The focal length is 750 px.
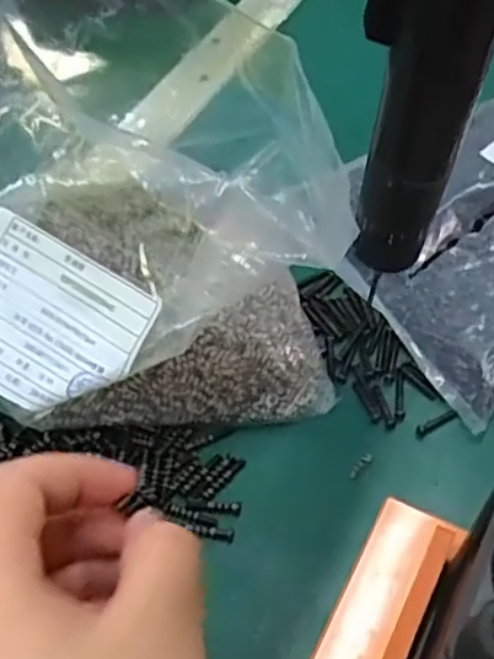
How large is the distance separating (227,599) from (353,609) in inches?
2.31

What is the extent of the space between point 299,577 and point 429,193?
0.186m

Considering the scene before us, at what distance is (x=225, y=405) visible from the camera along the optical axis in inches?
14.99

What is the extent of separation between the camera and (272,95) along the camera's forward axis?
39.5 centimetres

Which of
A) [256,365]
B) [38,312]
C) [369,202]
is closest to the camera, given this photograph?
[369,202]

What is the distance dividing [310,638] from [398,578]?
0.048 metres

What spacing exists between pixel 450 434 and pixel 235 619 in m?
0.139

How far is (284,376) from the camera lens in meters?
0.385

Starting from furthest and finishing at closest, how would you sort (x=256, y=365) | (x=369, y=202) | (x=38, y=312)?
(x=256, y=365) > (x=38, y=312) > (x=369, y=202)

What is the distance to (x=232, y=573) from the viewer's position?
35.3cm

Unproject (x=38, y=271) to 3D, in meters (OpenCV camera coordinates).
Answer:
(-0.087, -0.025, 0.340)

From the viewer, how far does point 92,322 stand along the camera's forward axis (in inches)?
13.07

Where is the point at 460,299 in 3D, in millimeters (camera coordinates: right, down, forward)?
(121, -17, 410)

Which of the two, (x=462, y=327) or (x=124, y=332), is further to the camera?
(x=462, y=327)

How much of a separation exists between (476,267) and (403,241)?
126mm

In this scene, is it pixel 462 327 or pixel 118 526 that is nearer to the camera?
pixel 118 526

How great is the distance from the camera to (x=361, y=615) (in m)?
0.321

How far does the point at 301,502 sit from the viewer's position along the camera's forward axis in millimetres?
369

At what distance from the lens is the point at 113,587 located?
0.663 feet

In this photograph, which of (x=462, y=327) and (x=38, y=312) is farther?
(x=462, y=327)

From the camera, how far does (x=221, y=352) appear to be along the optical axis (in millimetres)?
371

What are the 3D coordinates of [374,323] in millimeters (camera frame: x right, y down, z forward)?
(73, -3, 419)

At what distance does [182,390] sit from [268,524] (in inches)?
3.01
